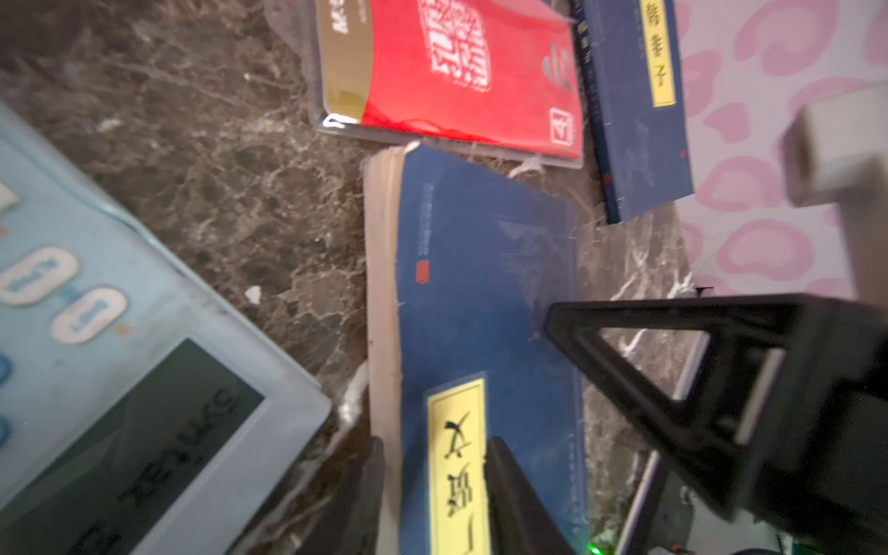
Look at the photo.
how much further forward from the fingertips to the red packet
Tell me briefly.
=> The red packet: 0.097 m.
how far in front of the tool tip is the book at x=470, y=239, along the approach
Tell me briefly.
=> Looks like 0.053 m.
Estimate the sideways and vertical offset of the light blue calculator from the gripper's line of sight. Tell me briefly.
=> Shift 0.060 m left and 0.031 m up.
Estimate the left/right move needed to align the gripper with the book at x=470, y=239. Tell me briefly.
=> Estimate: 0.016 m right.
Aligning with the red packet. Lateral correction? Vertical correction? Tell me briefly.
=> Slide 0.014 m right and 0.102 m up.
